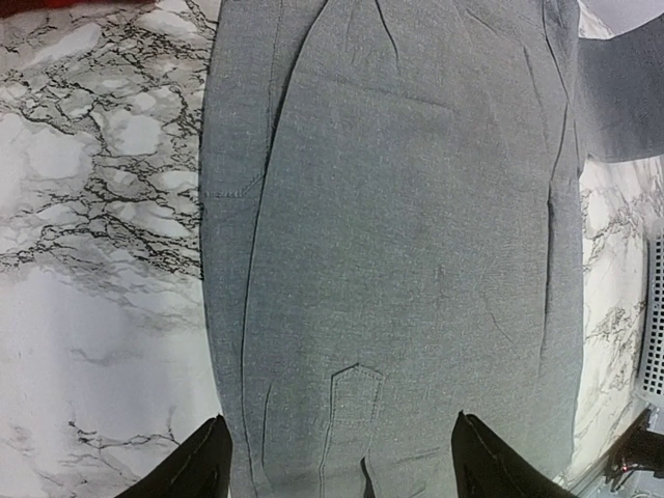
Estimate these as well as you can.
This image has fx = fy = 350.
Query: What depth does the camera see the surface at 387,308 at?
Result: About 0.195 m
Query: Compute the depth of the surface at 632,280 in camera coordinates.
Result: About 0.362 m
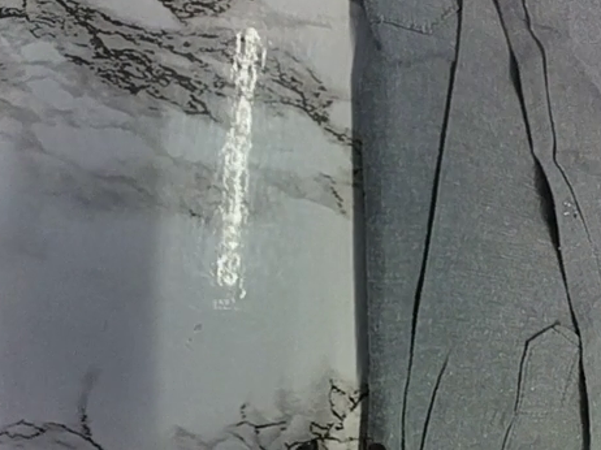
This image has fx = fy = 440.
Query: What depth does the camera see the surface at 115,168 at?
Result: About 0.094 m
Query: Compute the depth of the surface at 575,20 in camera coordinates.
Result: About 0.133 m
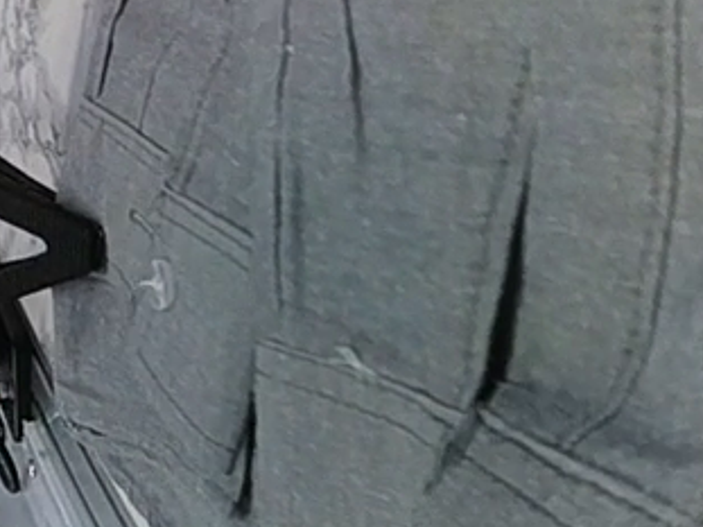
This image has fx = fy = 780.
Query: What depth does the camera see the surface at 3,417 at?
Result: About 0.465 m
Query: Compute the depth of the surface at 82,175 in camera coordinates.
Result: About 0.249 m
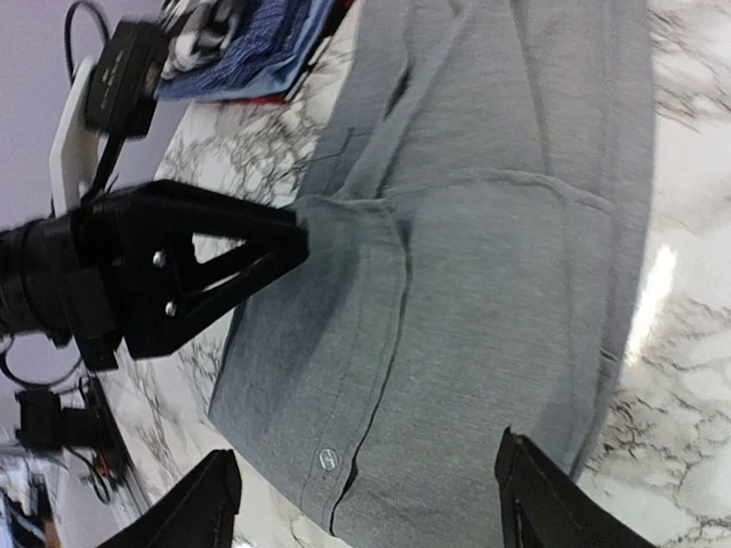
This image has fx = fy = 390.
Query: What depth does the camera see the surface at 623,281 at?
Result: About 0.154 m
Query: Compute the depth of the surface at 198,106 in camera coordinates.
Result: About 0.511 m
